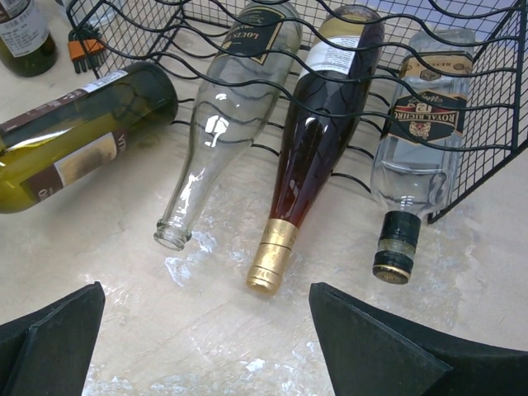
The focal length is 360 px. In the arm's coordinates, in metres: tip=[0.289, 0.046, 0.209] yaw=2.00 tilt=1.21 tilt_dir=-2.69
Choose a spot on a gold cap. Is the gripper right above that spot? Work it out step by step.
Gold cap: pixel (265, 276)
Going straight down, the gripper lands at: (218, 342)
Gap right in the image ≈ 0.042 m
Gap up in the image ≈ 0.048 m
Image right, in the arm's axes = (cos(yaw), sin(yaw)) = (cos(2.00), sin(2.00)) = (-0.416, 0.909)
Image up, in the arm's axes = (-sin(yaw), cos(yaw)) = (-0.909, -0.416)
Move = gap right · image right + gap up · image up = 0.042 · (-0.416, 0.909) + 0.048 · (-0.909, -0.416) = (-0.061, 0.018) m
New position = tip + move = (0.289, 0.046) + (-0.061, 0.018) = (0.228, 0.064) m
Distance to move = √((-0.061)² + 0.018²) = 0.064 m
Lined up (within 0.02 m)? 0.064 ≥ 0.02, so no
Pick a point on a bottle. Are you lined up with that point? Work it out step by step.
Bottle: pixel (233, 110)
Going straight down, the gripper lands at: (218, 342)
Gap right in the image ≈ 0.021 m
Gap up in the image ≈ 0.204 m
Image right, in the arm's axes = (cos(yaw), sin(yaw)) = (cos(2.00), sin(2.00)) = (-0.416, 0.909)
Image up, in the arm's axes = (-sin(yaw), cos(yaw)) = (-0.909, -0.416)
Move = gap right · image right + gap up · image up = 0.021 · (-0.416, 0.909) + 0.204 · (-0.909, -0.416) = (-0.194, -0.066) m
New position = tip + move = (0.289, 0.046) + (-0.194, -0.066) = (0.095, -0.020) m
Distance to move = √((-0.194)² + (-0.066)²) = 0.205 m
Lined up (within 0.02 m)? 0.205 ≥ 0.02, so no
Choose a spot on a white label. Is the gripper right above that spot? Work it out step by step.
White label: pixel (24, 32)
Going straight down, the gripper lands at: (218, 342)
Gap right in the image ≈ -0.222 m
Gap up in the image ≈ 0.338 m
Image right, in the arm's axes = (cos(yaw), sin(yaw)) = (cos(2.00), sin(2.00)) = (-0.416, 0.909)
Image up, in the arm's axes = (-sin(yaw), cos(yaw)) = (-0.909, -0.416)
Move = gap right · image right + gap up · image up = -0.222 · (-0.416, 0.909) + 0.338 · (-0.909, -0.416) = (-0.215, -0.342) m
New position = tip + move = (0.289, 0.046) + (-0.215, -0.342) = (0.074, -0.296) m
Distance to move = √((-0.215)² + (-0.342)²) = 0.404 m
Lined up (within 0.02 m)? 0.404 ≥ 0.02, so no
